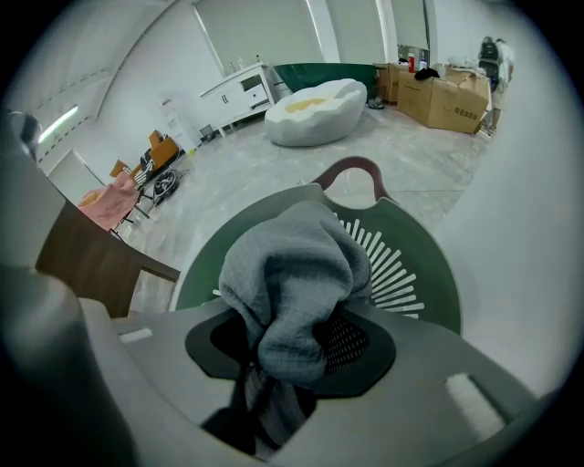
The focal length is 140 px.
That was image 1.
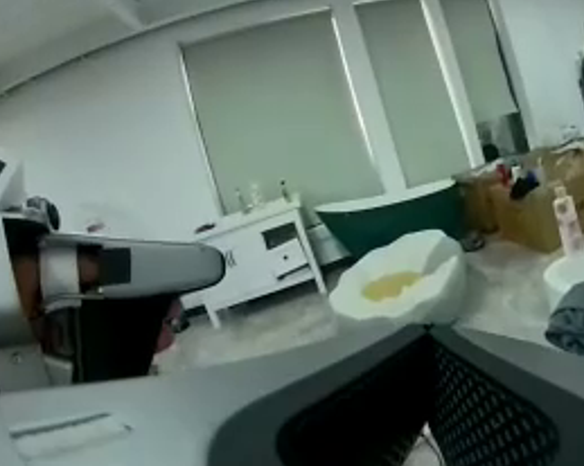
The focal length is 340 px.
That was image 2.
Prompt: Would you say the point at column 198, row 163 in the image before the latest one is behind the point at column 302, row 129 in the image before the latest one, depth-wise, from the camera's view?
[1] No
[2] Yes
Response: [2]

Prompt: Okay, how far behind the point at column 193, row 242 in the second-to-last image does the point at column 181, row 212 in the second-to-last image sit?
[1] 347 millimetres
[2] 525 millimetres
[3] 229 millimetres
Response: [3]

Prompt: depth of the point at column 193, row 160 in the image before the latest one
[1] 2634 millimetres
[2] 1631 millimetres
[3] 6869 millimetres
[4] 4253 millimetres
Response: [2]

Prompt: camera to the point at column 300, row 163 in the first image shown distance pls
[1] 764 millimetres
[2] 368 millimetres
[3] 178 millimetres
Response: [1]

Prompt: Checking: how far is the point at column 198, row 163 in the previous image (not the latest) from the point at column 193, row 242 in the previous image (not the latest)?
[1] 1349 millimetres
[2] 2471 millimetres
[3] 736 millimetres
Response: [1]

